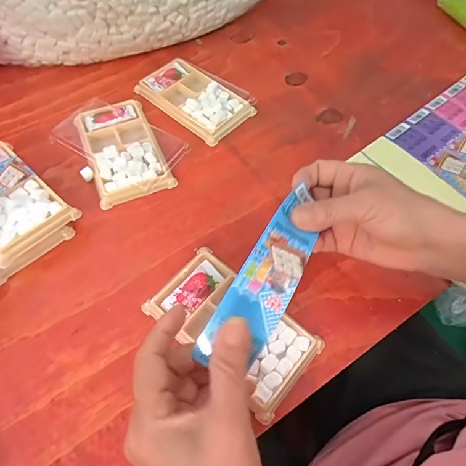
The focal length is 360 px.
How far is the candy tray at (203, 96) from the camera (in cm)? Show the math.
Endpoints: (159, 68), (239, 125)
Physical span ~ 12.1 cm
Span in the image = sqrt((239 - 159)**2 + (125 - 68)**2) = 98 px
Depth = focal length * physical span / span in the image = 360 * 12.1 / 98 = 44.4 cm
